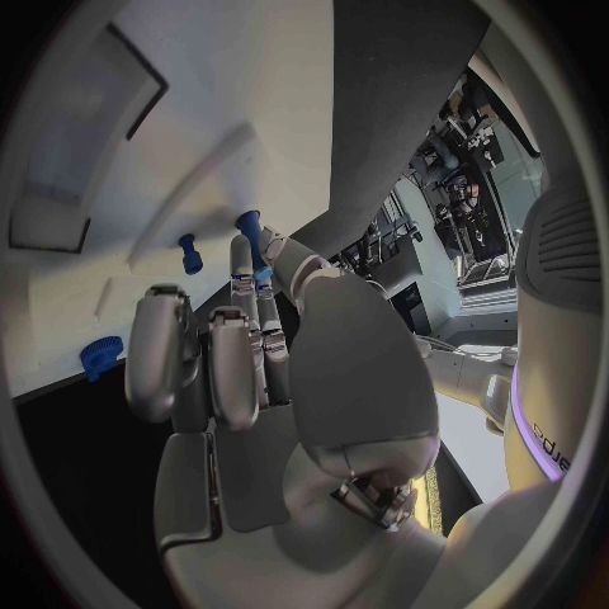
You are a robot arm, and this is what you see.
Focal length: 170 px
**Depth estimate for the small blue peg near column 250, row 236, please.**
approx. 4.8 in

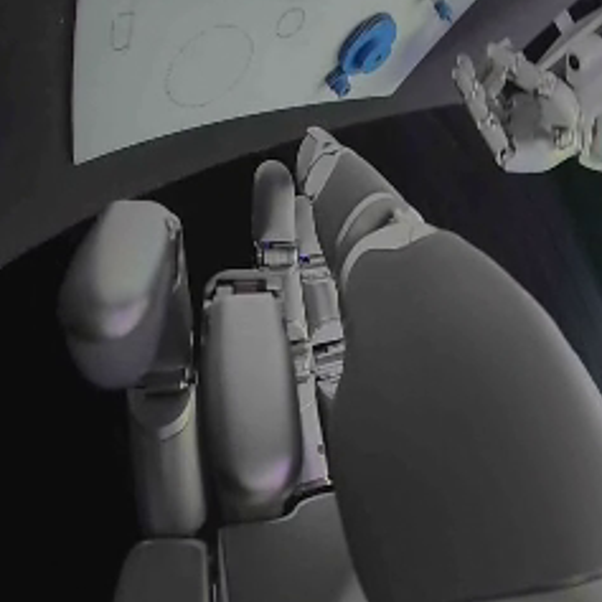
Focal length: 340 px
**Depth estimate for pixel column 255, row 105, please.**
approx. 11.3 in

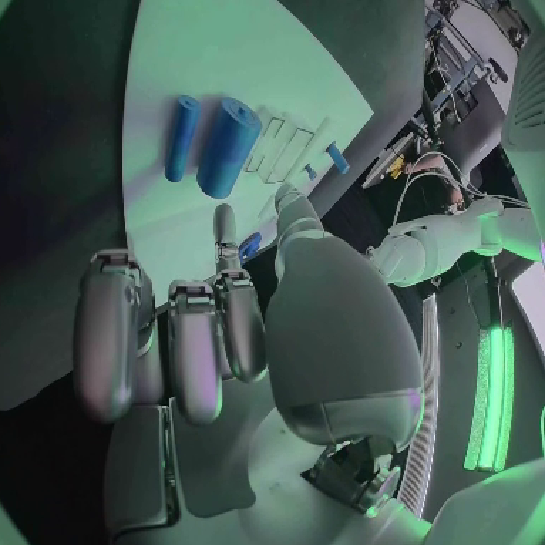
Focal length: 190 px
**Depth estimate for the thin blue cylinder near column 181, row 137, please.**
approx. 3.9 in

